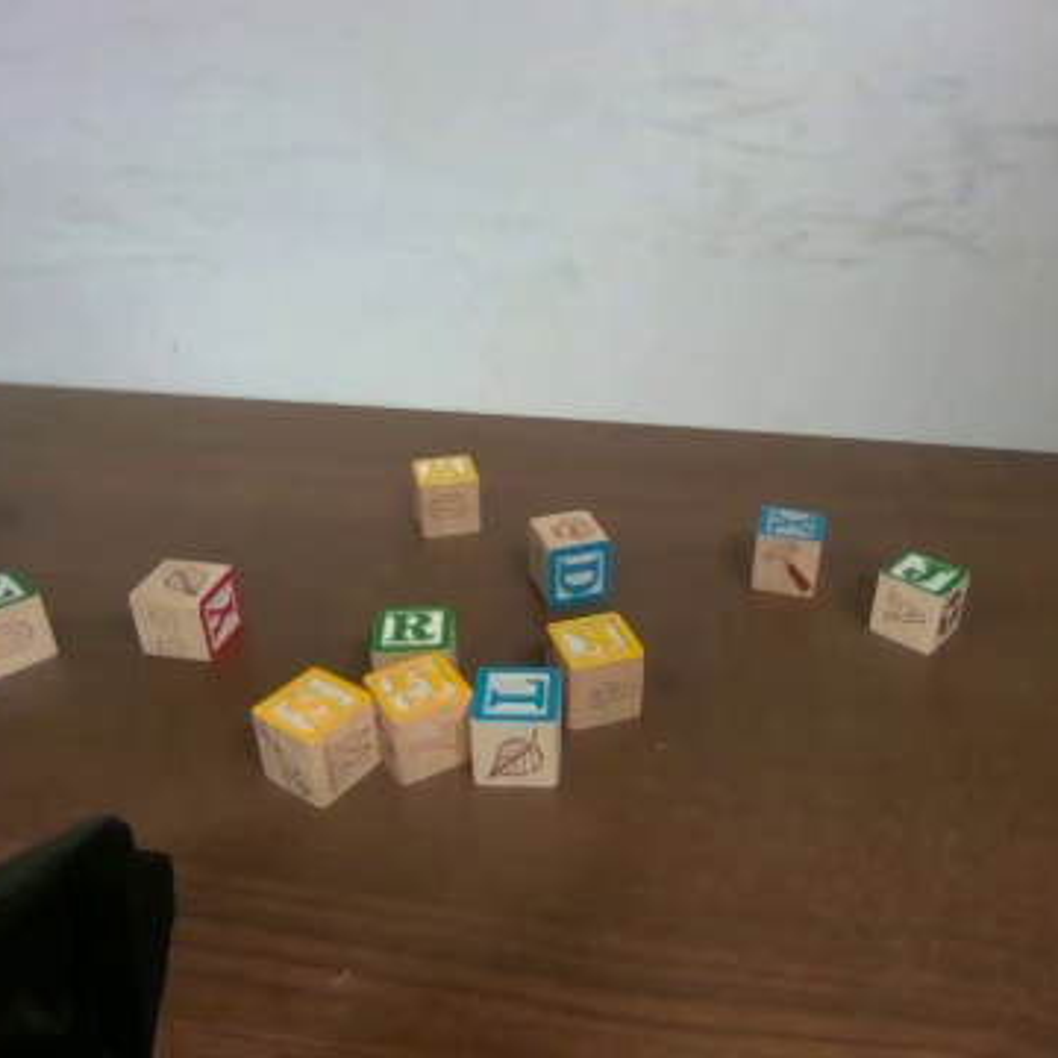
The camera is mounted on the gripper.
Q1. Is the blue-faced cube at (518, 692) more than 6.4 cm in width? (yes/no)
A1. no

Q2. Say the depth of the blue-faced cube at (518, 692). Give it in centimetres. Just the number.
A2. 34.0

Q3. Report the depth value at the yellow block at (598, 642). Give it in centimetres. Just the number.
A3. 36.9

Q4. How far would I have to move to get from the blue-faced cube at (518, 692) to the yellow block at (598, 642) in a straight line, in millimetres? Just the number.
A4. 43

